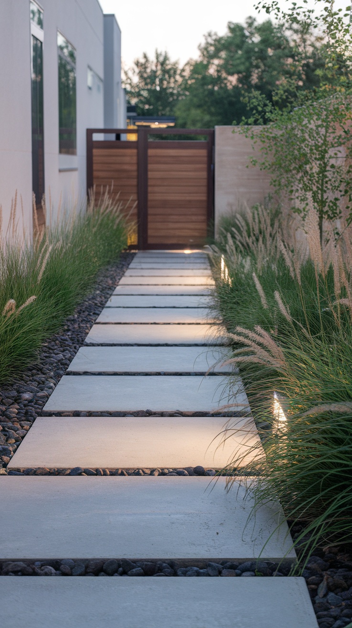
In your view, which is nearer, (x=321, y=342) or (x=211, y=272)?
(x=321, y=342)

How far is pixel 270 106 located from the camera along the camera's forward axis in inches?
267

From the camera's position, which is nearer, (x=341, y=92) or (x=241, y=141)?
(x=341, y=92)

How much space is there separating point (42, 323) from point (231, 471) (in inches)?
80.8

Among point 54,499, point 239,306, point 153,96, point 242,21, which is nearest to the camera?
point 54,499

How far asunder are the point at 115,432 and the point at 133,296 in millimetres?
3729

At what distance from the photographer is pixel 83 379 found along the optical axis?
3705mm

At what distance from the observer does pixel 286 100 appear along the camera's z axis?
970 inches

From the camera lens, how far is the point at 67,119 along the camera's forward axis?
30.4 feet

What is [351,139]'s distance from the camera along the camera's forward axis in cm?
533

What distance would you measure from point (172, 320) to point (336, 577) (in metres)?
3.62

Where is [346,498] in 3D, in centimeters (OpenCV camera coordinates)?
(44, 48, 177)

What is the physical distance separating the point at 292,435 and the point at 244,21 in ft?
119

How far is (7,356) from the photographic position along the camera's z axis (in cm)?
355

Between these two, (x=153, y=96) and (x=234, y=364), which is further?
(x=153, y=96)

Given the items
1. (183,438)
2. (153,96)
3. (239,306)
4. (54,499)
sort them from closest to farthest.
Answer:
(54,499), (183,438), (239,306), (153,96)

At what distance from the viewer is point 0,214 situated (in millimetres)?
3720

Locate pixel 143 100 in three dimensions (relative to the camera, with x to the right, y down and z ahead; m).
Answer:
(-2.56, -16.76, 53.84)

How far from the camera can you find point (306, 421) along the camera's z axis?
211 cm

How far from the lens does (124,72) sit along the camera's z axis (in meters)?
55.6

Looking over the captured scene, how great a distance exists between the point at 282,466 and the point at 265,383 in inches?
42.9

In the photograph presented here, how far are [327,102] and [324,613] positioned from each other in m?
4.90

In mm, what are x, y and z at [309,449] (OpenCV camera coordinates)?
(398, 404, 2037)
